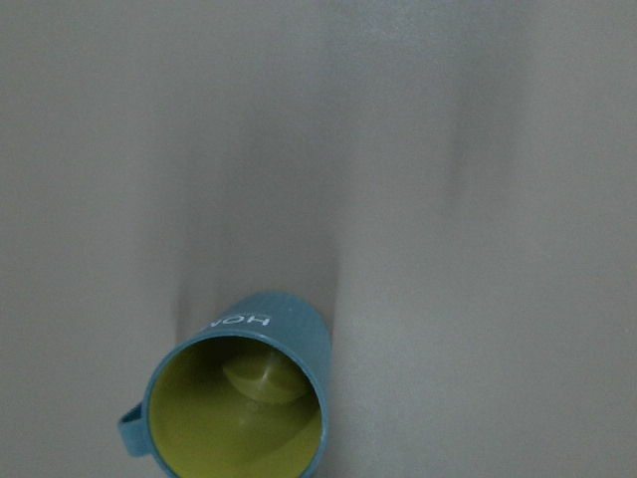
1. From this vantage point, how far off is the surface at 159,449?
a. 21.2 cm
b. 33.1 cm
c. 51.7 cm
a
2. The surface at 331,160 — depth?
a. 44.2 cm
b. 68.8 cm
c. 18.2 cm
d. 28.4 cm
d
3. Based on this photo, what's the distance between the surface at 584,196 and the surface at 488,254?
a. 6.5 cm
b. 16.4 cm
c. 10.3 cm
a
4. Quick one: depth of the surface at 311,244?
a. 29.0 cm
b. 54.4 cm
c. 102.3 cm
a
5. the surface at 291,346 further from lens than the surface at 463,47
a. Yes
b. No
b
6. Distance of the surface at 584,196 from the lens?
a. 27.4 cm
b. 13.5 cm
c. 6.7 cm
d. 55.6 cm
a
